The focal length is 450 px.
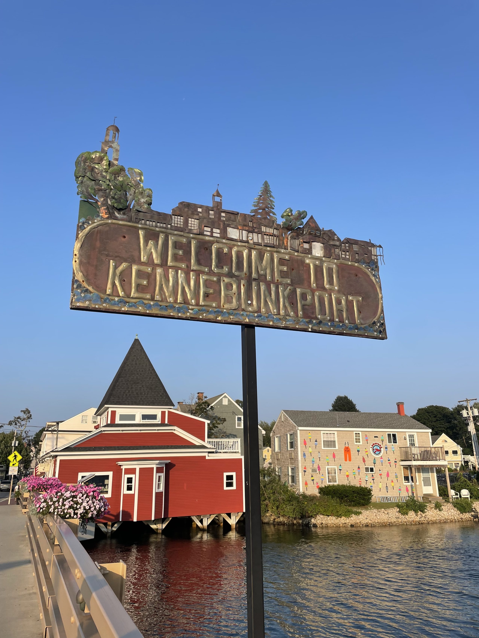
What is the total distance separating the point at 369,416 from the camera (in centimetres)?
4703

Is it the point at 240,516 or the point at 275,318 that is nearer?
the point at 275,318

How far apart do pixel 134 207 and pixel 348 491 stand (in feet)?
124

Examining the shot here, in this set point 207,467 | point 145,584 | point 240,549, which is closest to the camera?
point 145,584

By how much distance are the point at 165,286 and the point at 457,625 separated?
681 inches

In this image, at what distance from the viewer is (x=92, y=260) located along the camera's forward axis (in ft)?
17.1

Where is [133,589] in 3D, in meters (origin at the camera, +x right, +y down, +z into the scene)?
(-4.36, 11.11, 18.23)

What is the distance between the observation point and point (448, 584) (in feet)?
65.8

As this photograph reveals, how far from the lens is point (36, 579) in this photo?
7.85m

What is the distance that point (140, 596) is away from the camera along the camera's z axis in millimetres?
17406

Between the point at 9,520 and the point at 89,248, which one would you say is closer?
the point at 89,248

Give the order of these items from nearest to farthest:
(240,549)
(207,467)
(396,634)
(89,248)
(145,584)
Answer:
(89,248) → (396,634) → (145,584) → (240,549) → (207,467)

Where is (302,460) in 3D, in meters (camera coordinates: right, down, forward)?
(5.79, 13.03, 40.94)

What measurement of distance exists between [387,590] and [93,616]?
20746 mm

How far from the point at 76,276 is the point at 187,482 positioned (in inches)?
1116

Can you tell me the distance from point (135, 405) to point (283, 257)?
29312 mm

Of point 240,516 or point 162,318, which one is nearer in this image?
point 162,318

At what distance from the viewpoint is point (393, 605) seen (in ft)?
56.6

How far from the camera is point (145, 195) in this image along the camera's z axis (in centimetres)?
561

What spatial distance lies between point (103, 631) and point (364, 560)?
25.6 m

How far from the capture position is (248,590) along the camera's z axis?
4.52 metres

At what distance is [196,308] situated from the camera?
539cm

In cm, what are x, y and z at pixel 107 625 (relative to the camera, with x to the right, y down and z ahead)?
(-65, 151, 219)
